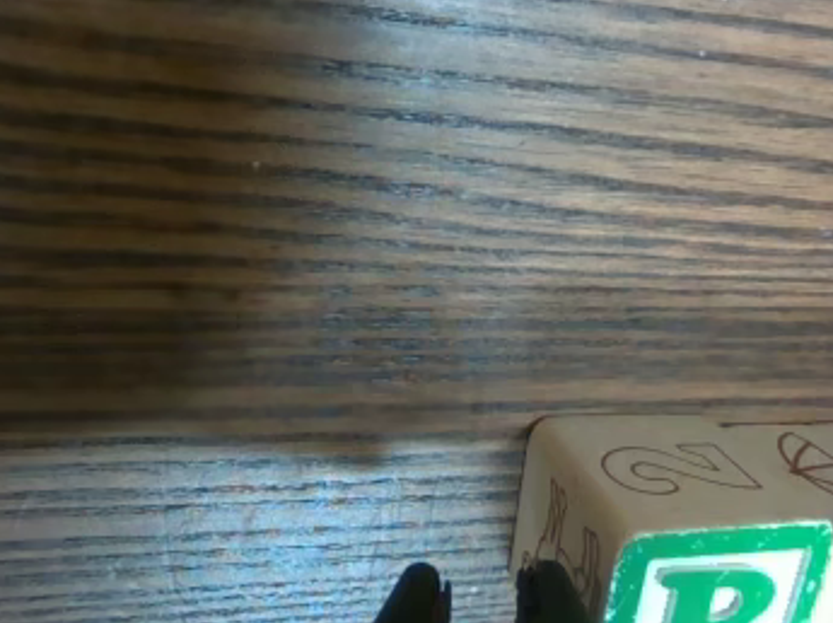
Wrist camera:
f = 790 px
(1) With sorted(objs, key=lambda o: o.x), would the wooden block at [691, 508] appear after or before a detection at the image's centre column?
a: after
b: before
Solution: a
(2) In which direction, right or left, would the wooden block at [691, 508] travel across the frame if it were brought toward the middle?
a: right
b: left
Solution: b
